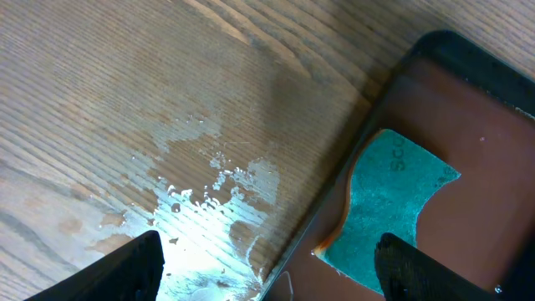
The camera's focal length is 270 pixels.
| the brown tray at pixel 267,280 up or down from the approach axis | down |
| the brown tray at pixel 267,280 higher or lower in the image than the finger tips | lower |
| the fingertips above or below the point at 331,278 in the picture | above |
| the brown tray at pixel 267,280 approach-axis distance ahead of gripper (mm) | 95 |
